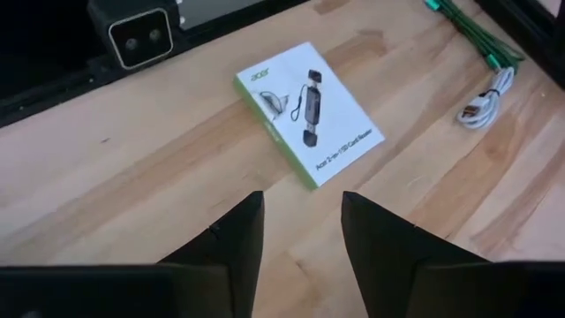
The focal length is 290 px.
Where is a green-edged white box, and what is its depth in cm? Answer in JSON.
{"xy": [322, 129], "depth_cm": 24.0}
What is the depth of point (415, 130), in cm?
28.5
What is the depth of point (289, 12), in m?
0.300
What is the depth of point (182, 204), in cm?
20.8
